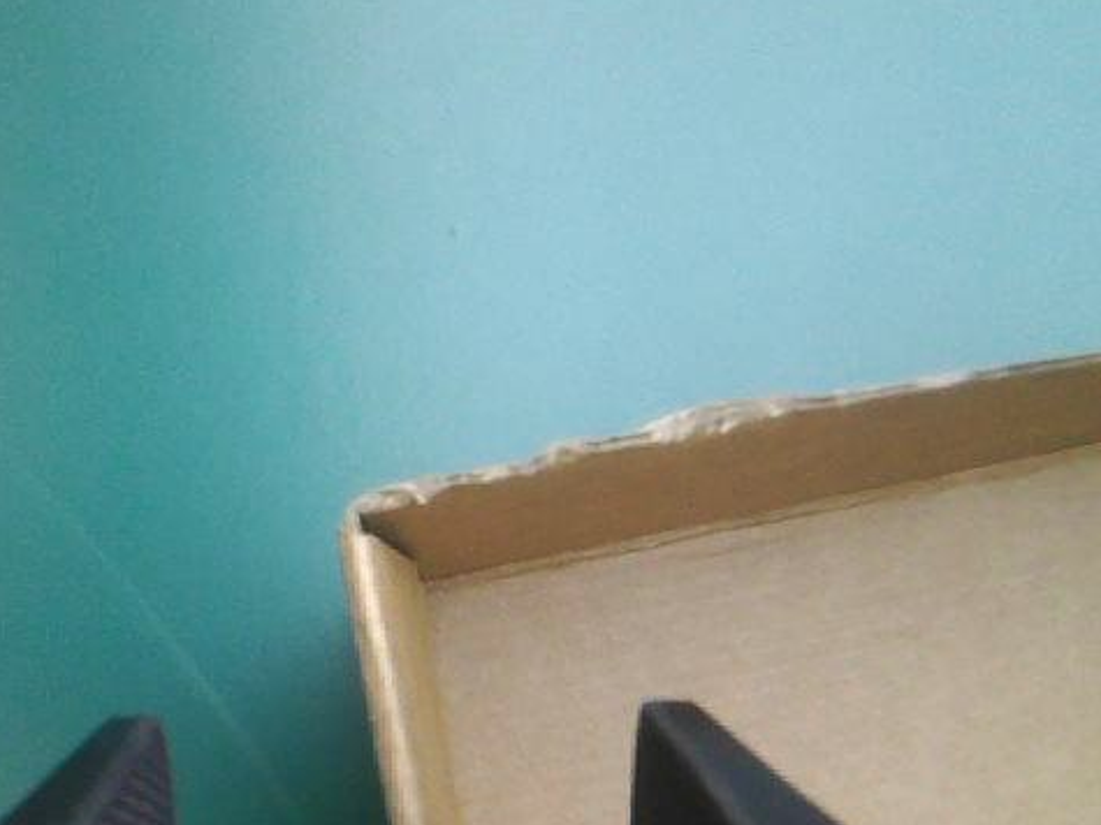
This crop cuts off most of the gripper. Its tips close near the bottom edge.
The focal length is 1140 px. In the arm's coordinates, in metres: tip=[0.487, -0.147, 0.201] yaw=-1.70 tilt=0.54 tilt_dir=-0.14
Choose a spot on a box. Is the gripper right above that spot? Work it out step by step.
Box: at (886, 580)
Where the gripper would land: (398, 745)
Gap right in the image: about 0.089 m
Gap up in the image: about 0.028 m
Image right, in the arm's axes = (cos(yaw), sin(yaw)) = (cos(-1.70), sin(-1.70)) = (-0.129, -0.992)
Image up, in the arm's axes = (-sin(yaw), cos(yaw)) = (0.992, -0.129)
Move = gap right * image right + gap up * image up = 0.089 * (-0.129, -0.992) + 0.028 * (0.992, -0.129) = (0.016, -0.092) m
New position = tip + move = (0.487, -0.147) + (0.016, -0.092) = (0.503, -0.239) m
Distance to move = sqrt(0.016^2 + (-0.092)^2) = 0.093 m
Lined up (within 0.02 m)? 0.093 >= 0.02, so no
